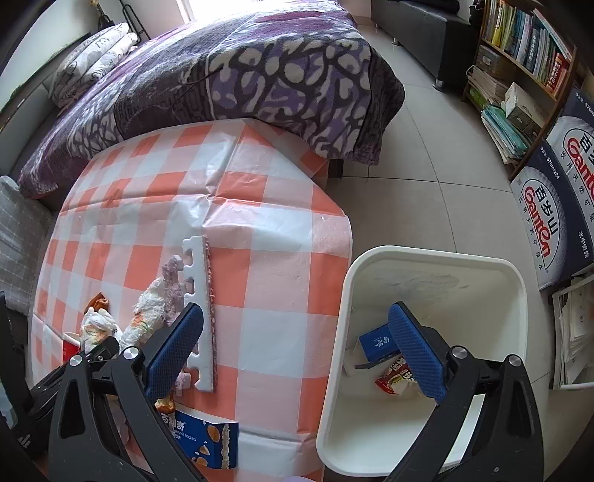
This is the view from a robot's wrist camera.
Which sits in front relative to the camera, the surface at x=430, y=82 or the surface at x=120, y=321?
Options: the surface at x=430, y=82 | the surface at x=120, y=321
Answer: the surface at x=120, y=321
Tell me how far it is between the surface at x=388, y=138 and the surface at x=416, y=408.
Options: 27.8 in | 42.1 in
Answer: 27.8 in
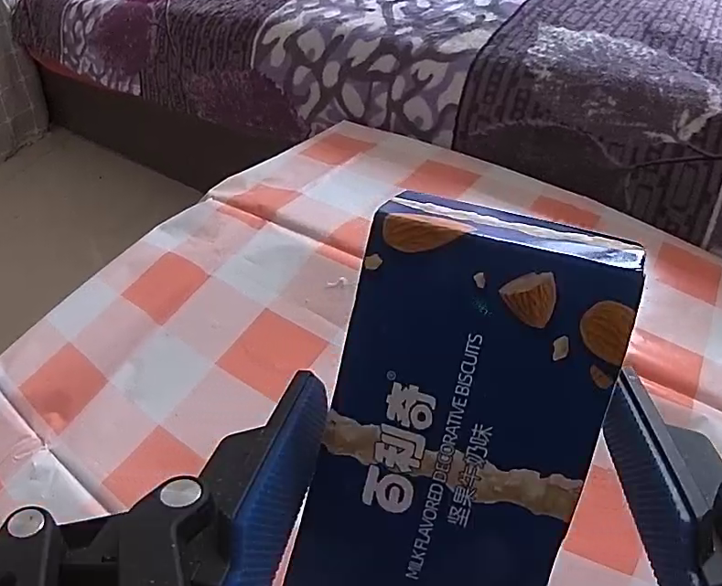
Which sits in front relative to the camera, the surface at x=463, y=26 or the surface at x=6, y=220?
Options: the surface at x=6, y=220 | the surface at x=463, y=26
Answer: the surface at x=463, y=26
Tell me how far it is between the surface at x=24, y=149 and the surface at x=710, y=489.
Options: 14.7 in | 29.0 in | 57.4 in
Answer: 57.4 in
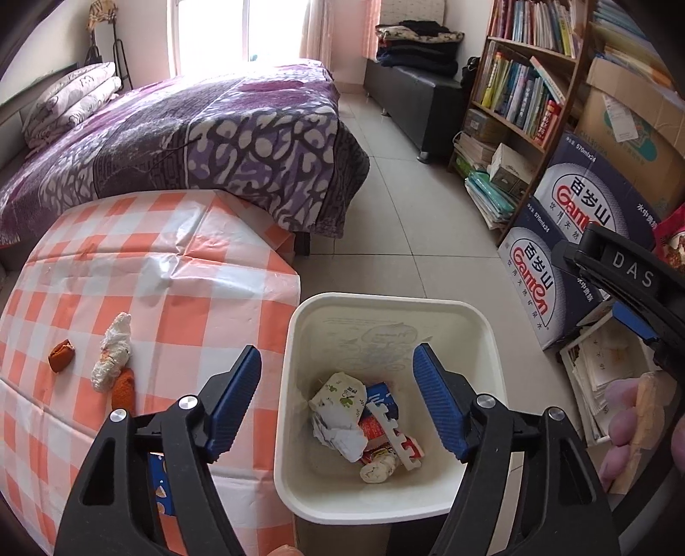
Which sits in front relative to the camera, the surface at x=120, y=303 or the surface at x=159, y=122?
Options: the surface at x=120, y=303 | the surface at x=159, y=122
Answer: the surface at x=120, y=303
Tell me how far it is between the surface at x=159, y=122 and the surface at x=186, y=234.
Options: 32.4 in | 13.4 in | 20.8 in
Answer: 13.4 in
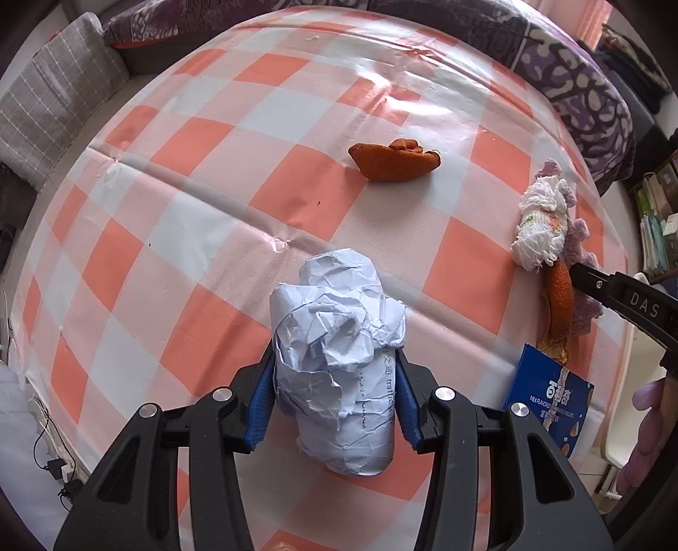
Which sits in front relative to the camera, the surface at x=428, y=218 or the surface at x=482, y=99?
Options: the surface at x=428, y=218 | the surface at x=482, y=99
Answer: the surface at x=428, y=218
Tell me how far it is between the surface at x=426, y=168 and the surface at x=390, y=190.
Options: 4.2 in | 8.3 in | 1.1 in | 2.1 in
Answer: 1.1 in
